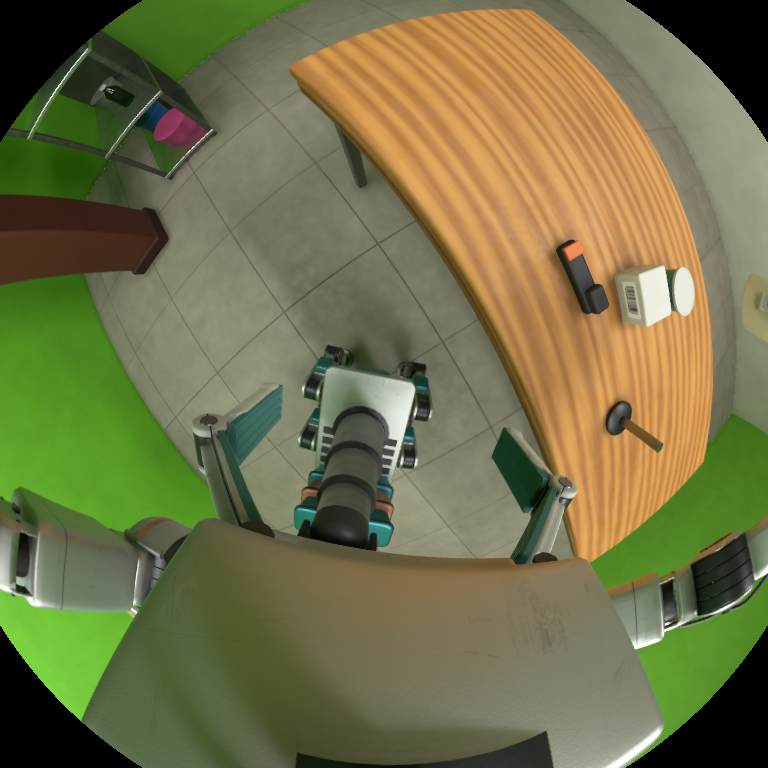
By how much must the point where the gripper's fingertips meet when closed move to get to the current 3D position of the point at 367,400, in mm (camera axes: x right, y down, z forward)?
(-60, 29, 728)

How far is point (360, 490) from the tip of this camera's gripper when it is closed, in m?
0.461

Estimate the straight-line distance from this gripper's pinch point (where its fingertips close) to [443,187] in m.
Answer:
0.477

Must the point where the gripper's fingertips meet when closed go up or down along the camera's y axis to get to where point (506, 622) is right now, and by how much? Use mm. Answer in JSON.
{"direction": "down", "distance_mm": 18}

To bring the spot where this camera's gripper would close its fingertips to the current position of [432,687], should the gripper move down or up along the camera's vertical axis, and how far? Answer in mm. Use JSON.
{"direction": "down", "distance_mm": 19}

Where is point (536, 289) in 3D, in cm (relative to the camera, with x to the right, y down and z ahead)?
(30.7, -19.0, 46.9)

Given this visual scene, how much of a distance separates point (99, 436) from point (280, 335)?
1482 millimetres

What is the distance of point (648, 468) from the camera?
2.019 feet

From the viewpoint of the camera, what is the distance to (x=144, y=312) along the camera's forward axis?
4.417ft

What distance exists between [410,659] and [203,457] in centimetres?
10.3

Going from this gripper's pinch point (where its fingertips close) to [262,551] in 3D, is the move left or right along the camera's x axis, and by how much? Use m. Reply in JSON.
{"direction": "left", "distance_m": 0.028}

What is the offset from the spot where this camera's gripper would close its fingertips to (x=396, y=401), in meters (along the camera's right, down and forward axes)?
(0.035, 0.032, 0.726)

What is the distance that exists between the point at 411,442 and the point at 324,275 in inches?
35.90

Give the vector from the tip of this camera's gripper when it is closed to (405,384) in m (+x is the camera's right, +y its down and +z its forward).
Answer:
(0.063, -0.024, 0.706)

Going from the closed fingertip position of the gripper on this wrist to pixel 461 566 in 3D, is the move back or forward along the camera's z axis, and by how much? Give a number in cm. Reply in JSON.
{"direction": "back", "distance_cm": 12.3}

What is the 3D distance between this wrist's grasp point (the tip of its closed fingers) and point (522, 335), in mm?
448

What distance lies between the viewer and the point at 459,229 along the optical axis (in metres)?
0.441

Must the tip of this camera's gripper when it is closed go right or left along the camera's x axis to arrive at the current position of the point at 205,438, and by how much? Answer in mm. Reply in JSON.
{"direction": "left", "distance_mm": 82}

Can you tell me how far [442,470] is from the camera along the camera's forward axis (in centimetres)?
163.7

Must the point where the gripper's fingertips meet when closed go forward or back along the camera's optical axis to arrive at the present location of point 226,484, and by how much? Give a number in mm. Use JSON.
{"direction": "back", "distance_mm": 93}
